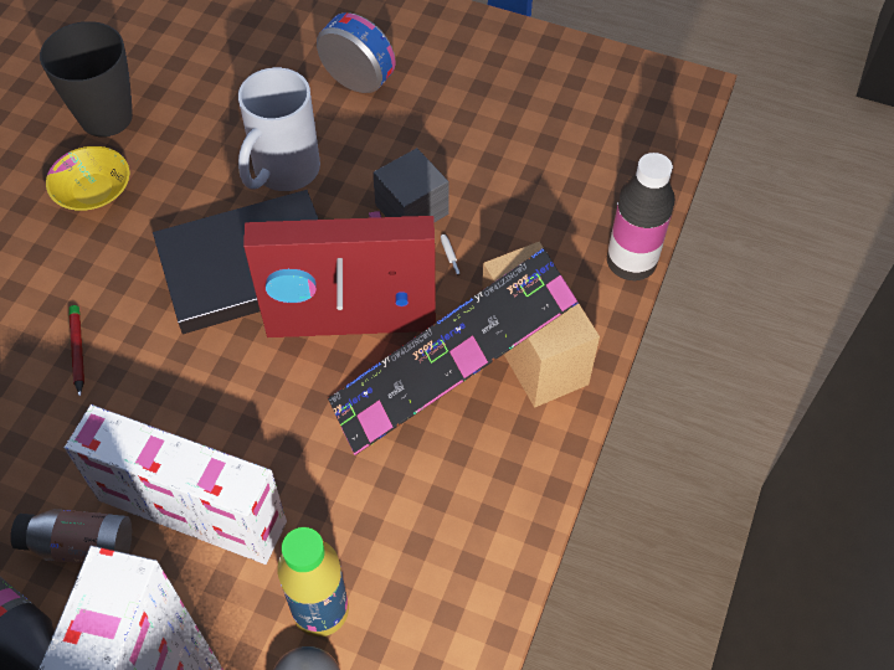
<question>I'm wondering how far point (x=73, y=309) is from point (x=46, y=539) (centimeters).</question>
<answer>25</answer>
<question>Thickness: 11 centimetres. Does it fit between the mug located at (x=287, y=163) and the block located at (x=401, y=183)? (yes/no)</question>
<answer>No</answer>
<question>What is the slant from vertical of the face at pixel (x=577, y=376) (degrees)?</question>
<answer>0</answer>
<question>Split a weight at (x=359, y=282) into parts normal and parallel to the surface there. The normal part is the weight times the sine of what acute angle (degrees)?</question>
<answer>0</answer>
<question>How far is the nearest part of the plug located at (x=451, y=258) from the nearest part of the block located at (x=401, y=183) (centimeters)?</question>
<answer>2</answer>
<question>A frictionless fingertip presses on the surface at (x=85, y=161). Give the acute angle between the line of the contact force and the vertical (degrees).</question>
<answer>42</answer>
